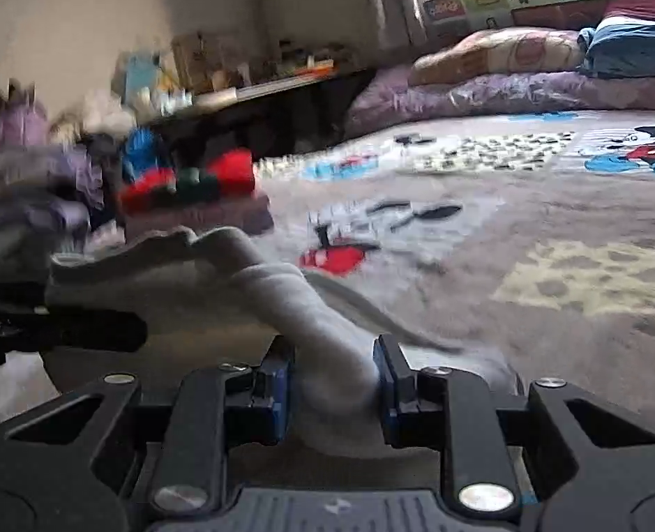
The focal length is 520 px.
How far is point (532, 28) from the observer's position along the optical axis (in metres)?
1.437

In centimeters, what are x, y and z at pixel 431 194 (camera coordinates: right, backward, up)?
(14.4, -70.6, 9.8)

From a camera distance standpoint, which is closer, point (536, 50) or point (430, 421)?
point (430, 421)

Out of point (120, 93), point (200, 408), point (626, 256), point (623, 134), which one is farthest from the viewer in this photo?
point (120, 93)

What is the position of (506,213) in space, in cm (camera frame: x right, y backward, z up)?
(19.8, -55.4, 5.7)

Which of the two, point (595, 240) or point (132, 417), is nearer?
point (132, 417)

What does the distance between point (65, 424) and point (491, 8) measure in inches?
73.84

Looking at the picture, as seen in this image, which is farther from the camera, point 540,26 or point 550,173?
point 540,26

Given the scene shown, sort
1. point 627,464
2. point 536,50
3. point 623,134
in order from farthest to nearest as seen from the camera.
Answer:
point 536,50 → point 623,134 → point 627,464

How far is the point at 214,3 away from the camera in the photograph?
6.942 feet

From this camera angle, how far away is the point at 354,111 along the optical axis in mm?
1722

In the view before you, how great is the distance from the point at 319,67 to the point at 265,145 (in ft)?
2.028

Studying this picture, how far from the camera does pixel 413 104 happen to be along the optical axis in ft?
4.824

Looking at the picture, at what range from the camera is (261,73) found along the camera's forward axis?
6.855ft

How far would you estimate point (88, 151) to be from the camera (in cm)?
145.2

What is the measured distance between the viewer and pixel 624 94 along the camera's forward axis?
3.422ft

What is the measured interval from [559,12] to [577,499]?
179.3 centimetres

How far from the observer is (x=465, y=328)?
14.03 inches

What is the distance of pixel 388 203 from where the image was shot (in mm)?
710

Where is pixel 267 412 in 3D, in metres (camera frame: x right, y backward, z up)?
(-0.011, -0.092, -0.027)

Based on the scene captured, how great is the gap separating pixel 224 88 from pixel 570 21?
1366mm

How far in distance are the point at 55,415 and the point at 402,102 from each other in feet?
5.122

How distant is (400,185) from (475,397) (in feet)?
2.381
